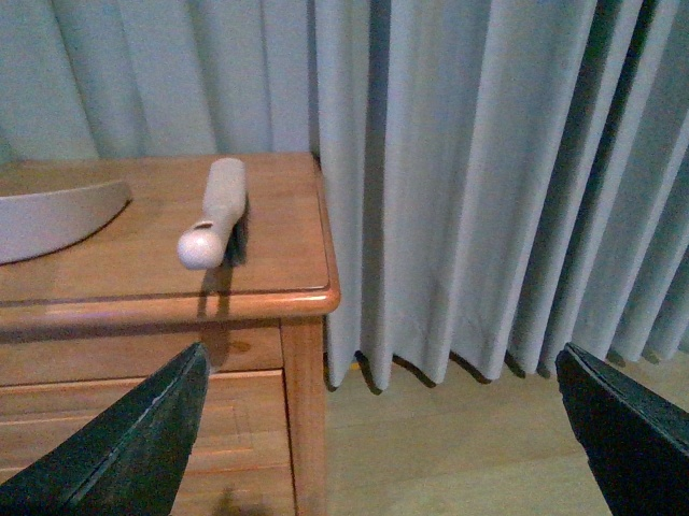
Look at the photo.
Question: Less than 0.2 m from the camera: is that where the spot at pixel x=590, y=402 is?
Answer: yes

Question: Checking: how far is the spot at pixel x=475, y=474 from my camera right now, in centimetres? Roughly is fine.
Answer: 78 cm from the camera.

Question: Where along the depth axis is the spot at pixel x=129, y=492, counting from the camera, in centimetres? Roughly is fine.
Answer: It's 7 cm away.

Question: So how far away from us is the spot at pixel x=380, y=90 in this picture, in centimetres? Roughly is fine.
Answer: 64 cm.

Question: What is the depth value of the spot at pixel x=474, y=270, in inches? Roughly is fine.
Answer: Around 33 in.

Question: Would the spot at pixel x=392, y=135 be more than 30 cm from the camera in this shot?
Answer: yes

